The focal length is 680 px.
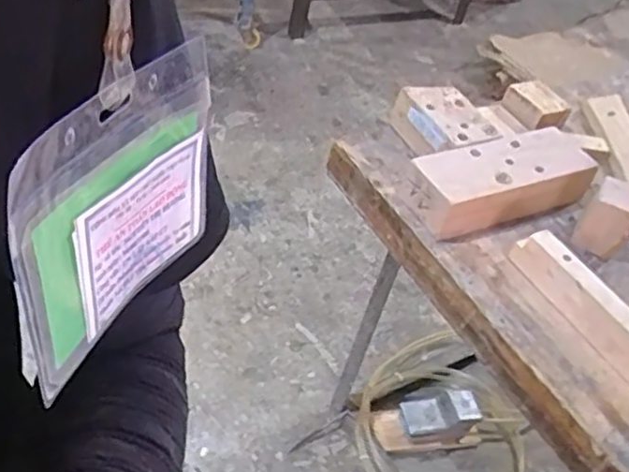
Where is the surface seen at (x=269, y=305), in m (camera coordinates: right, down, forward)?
(-0.114, 0.172, 1.684)

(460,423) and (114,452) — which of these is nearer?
(114,452)

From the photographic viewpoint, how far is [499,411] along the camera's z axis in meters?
1.51

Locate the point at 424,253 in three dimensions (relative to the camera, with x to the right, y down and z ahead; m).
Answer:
(0.125, 0.020, 0.804)

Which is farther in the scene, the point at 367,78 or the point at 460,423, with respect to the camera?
the point at 367,78

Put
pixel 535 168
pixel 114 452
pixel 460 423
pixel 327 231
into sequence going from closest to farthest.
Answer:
1. pixel 114 452
2. pixel 535 168
3. pixel 460 423
4. pixel 327 231

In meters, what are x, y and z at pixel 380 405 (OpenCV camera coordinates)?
(0.140, 0.367, 1.509)

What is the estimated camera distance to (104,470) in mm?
251

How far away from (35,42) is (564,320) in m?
0.68

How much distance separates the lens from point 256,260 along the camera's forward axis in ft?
5.81

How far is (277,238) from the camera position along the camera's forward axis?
1.83 metres

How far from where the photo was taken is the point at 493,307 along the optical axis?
750mm

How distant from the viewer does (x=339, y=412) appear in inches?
58.35

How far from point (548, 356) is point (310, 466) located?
32.11 inches

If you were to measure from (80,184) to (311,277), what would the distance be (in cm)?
158.2

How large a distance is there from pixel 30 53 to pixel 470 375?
59.72 inches

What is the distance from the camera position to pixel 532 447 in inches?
59.12

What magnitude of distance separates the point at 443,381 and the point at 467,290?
0.80 meters

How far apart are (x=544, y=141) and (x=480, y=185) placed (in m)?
0.14

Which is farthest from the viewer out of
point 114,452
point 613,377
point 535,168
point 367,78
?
point 367,78

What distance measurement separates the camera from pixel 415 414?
58.21 inches

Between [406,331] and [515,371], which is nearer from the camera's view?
[515,371]

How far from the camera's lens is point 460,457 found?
1472 mm
